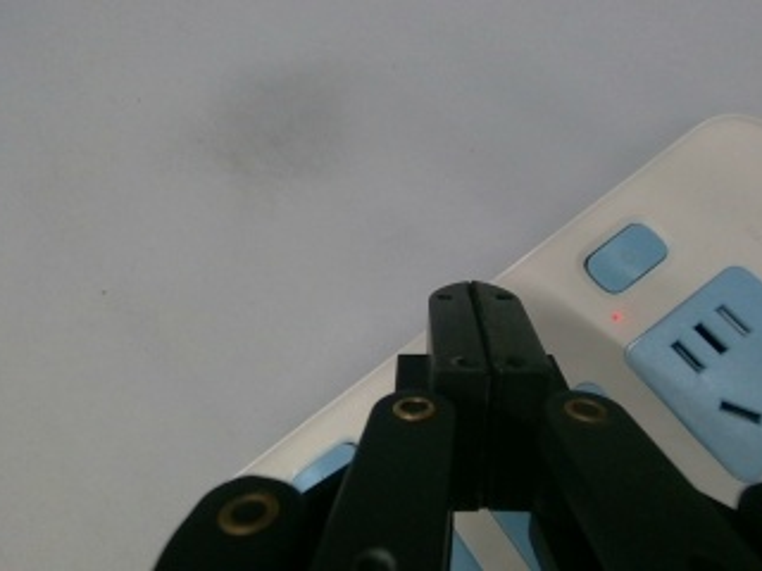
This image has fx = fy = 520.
(1) Width of the blue button at (x=627, y=255) please. [centimetres] Roughly is fine.
Solution: 1 centimeter
(2) Range to the blue button at (x=627, y=255)? [centimetres] Roughly is fine.
Solution: 12 centimeters
(3) Report the depth value at the small red light at (x=617, y=317). [centimetres] Roughly is fine.
Solution: 11 centimeters
(4) wondering how long the blue button at (x=627, y=255) is
[centimetres] Roughly is fine.
Solution: 2 centimeters
